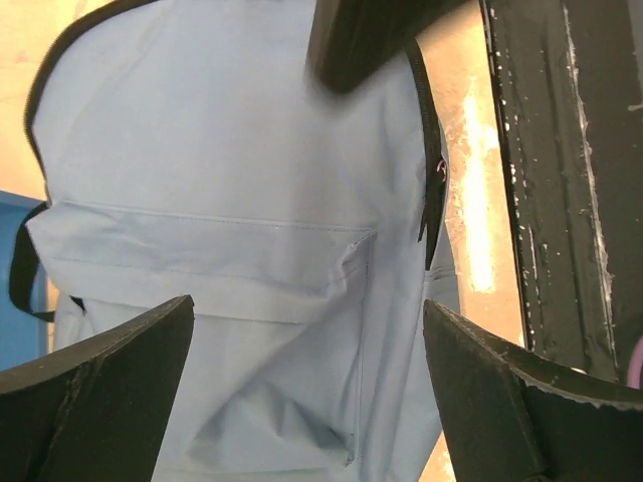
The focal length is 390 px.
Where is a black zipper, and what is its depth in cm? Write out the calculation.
Location: (436, 166)
Edge pixels: (424, 64), (435, 248)
Size in the image = sqrt((435 - 424)**2 + (248 - 64)**2) = 184 px
Real size ~ 11.9 cm
Depth = focal length * real size / size in the image = 390 * 11.9 / 184 = 25.2 cm
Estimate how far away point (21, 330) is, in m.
0.41
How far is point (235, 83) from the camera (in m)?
0.26
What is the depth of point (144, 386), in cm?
10.8
